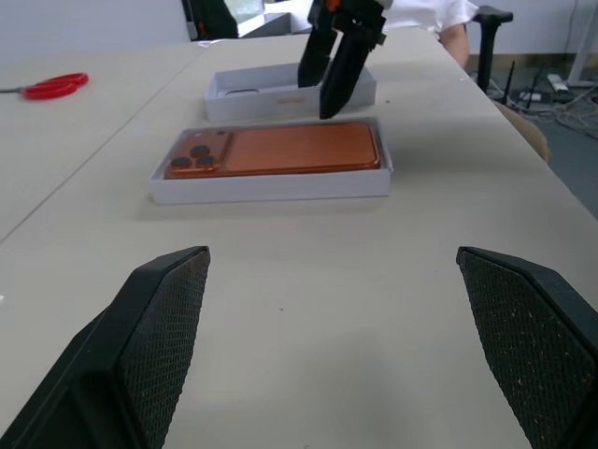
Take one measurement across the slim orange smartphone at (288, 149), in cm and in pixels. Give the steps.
True span ≈ 15.5 cm
Opposite edges: (173, 155), (377, 145)
Apparent span = √((377 − 173)² + (155 − 145)²) = 204 px
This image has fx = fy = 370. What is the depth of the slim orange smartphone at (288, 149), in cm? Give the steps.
Depth = focal length × true span / apparent span = 370 × 15.5 / 204 = 28.1 cm
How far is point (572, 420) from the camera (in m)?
0.06
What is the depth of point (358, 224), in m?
0.23
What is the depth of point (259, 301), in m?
0.19
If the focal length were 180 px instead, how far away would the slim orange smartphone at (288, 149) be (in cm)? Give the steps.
Depth = focal length × true span / apparent span = 180 × 15.5 / 204 = 13.7 cm
